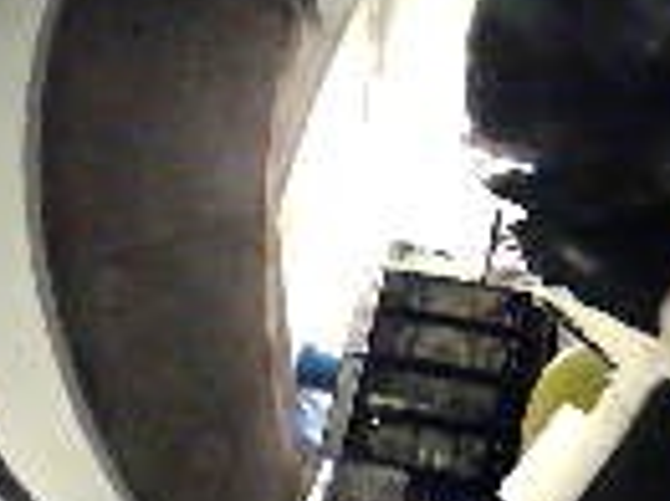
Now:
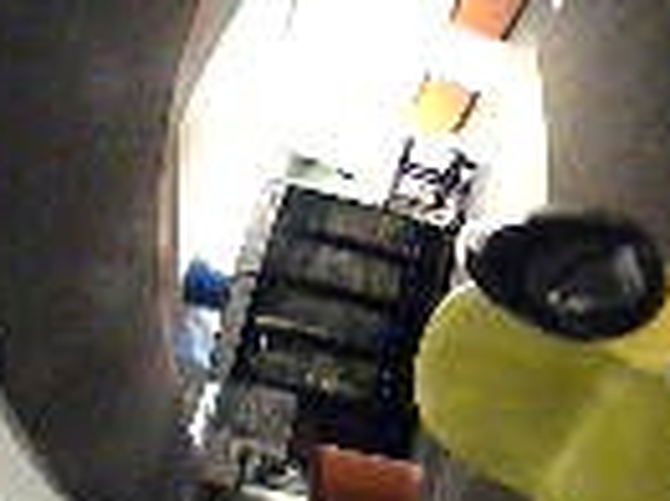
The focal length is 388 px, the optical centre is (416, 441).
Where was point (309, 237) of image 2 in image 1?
[412, 317]
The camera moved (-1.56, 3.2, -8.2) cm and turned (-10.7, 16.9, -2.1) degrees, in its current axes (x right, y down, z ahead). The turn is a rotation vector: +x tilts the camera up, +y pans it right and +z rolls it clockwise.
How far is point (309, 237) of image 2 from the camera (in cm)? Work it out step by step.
Match in image 1: (412, 317)
Lens distortion: too large to triangulate
Depth: about 306.8 cm
